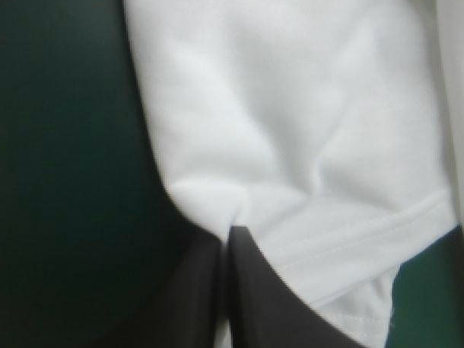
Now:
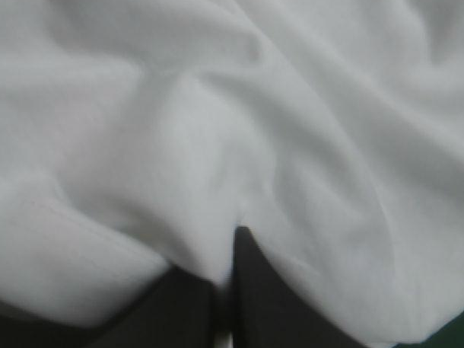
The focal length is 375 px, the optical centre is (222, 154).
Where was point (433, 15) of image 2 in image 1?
out of view
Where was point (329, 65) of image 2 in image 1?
out of view
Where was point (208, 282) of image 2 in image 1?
on the gripper
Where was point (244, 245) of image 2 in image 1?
on the gripper
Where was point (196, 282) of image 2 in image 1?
on the gripper
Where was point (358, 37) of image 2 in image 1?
out of view
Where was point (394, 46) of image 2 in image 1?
out of view
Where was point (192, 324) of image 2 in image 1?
on the gripper
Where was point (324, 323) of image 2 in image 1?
on the gripper
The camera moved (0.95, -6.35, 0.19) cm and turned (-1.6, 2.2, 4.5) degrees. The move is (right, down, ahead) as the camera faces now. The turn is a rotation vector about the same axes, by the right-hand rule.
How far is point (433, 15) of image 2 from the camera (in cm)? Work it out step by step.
Same point in image 1: out of view, so can't triangulate
Estimated depth ≈ 13.8 cm
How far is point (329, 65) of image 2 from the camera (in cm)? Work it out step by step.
Same point in image 1: out of view, so can't triangulate
Estimated depth ≈ 12.7 cm
